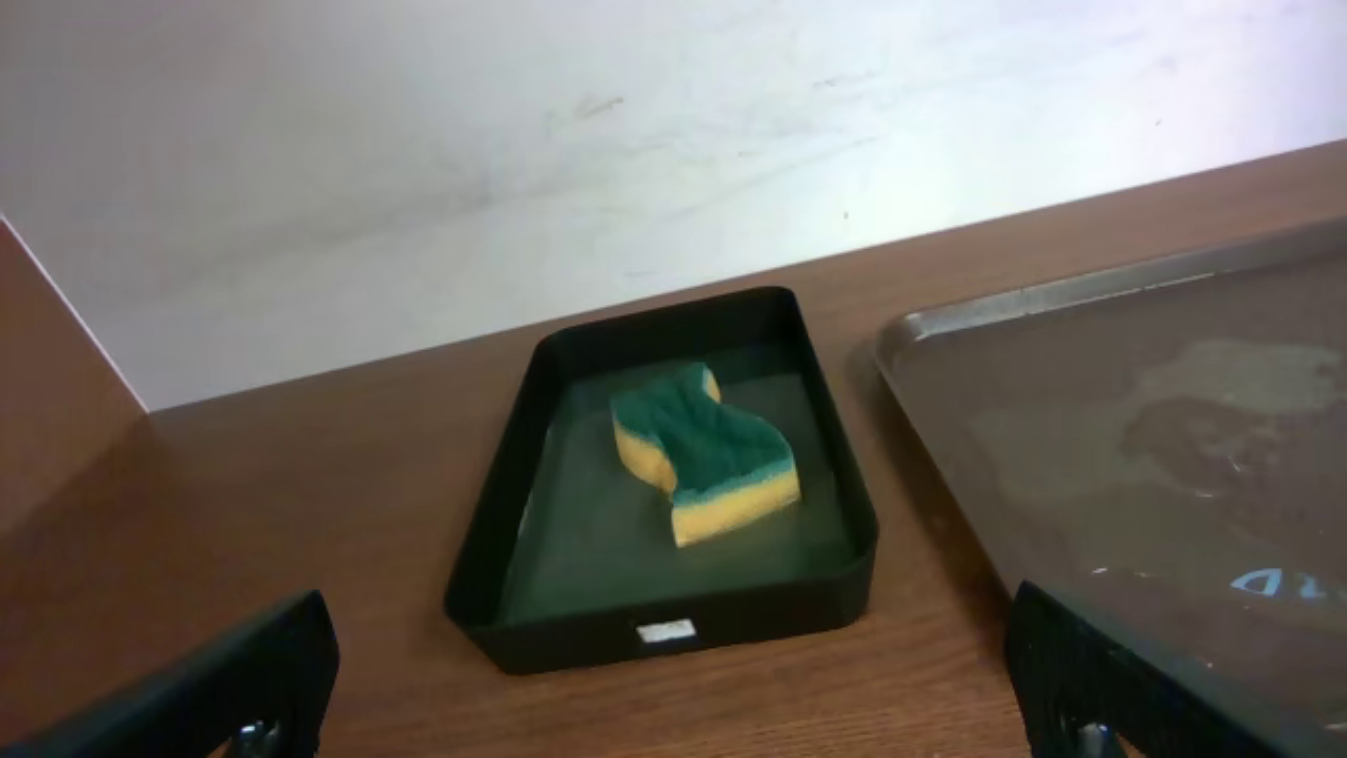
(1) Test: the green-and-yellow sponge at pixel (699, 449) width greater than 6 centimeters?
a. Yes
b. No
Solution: a. Yes
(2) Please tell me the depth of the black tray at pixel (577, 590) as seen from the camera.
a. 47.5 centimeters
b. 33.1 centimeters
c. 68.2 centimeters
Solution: b. 33.1 centimeters
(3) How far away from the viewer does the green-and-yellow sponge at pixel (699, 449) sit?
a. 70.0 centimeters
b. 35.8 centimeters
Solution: b. 35.8 centimeters
